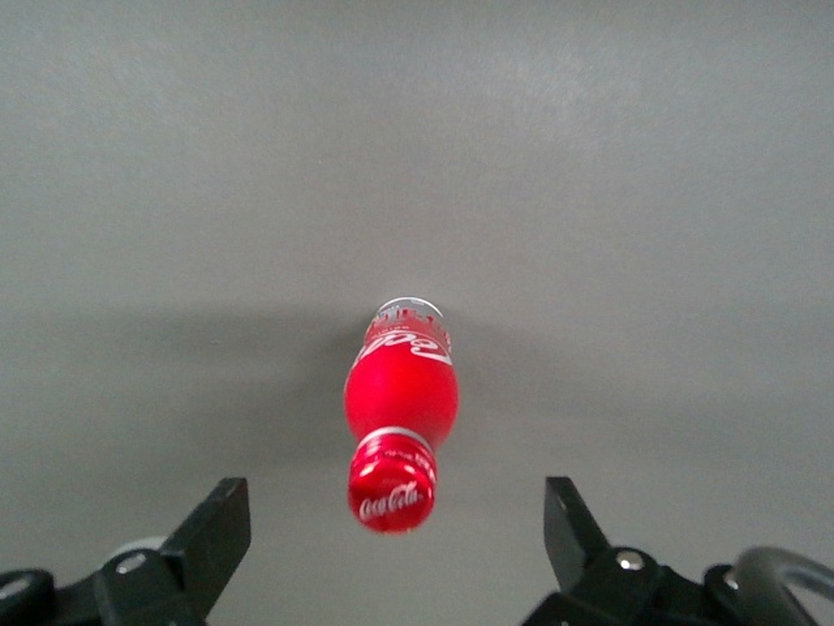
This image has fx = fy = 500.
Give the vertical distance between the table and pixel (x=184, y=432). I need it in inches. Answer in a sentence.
Relative to the table, the height of pixel (x=184, y=432) is 0.0 in.

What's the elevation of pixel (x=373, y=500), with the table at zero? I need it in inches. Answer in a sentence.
Pixel (x=373, y=500) is 7.3 in above the table.

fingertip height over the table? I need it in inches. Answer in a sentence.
To bring its tips level with the table, the hand must descend 6.6 in.

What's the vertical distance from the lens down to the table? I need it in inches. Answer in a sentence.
The lens's height over the table is 12.1 in.

